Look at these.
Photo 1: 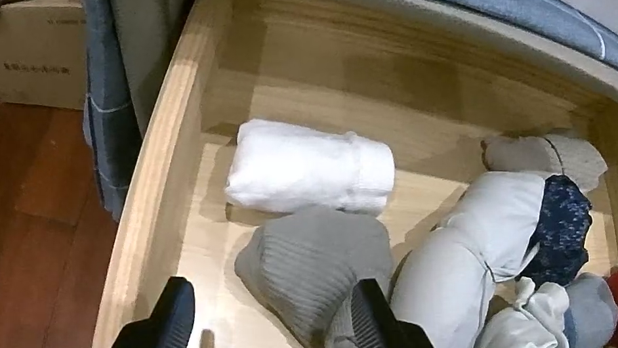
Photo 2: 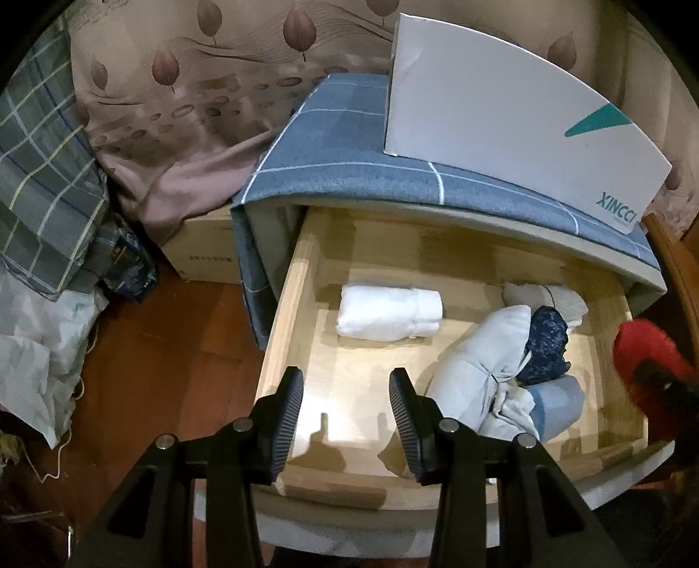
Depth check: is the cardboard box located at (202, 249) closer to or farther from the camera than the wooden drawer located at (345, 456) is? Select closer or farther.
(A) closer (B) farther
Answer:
B
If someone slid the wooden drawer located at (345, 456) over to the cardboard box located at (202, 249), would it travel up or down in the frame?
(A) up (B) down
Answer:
A
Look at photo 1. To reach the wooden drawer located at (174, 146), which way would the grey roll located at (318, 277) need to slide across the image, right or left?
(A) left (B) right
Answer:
A
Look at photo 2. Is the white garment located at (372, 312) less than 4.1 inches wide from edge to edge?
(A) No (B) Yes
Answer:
B
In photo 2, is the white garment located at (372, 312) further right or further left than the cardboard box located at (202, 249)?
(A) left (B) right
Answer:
B
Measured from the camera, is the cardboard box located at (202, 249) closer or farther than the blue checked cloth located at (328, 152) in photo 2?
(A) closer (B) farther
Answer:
B
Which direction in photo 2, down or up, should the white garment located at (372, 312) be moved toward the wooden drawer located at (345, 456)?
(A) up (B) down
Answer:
B
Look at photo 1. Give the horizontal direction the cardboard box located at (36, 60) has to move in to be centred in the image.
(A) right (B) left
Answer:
A
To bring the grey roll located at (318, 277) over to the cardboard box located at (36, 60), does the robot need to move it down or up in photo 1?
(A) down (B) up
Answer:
B
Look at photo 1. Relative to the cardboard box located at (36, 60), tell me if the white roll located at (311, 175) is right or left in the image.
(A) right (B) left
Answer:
A
